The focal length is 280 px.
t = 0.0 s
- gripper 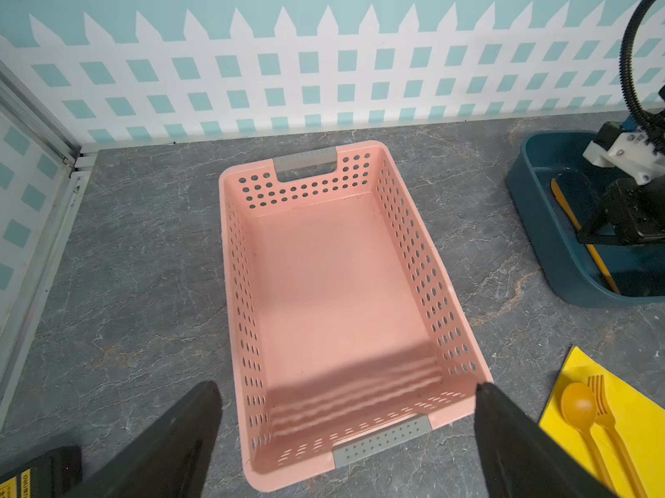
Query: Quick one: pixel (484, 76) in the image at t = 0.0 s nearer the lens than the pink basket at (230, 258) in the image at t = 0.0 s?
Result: No
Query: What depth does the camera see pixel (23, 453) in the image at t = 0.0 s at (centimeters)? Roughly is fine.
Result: Around 29 centimetres
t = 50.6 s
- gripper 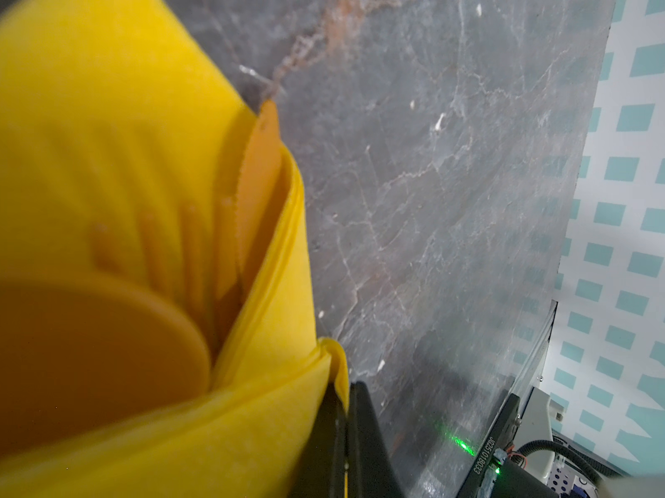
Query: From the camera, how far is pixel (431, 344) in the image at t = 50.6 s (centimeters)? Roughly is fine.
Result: Around 15 centimetres
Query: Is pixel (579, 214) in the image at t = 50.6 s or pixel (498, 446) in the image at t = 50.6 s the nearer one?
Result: Pixel (498, 446) in the image at t = 50.6 s
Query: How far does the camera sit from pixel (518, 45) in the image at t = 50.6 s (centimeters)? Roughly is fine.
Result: Around 14 centimetres
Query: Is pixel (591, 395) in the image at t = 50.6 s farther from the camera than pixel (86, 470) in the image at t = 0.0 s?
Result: Yes
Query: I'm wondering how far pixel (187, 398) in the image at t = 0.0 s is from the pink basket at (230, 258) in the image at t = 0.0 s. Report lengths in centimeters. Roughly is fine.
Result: Around 21 centimetres
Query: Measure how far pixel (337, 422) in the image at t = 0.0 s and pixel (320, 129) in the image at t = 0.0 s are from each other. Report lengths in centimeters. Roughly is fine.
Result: Around 45 centimetres
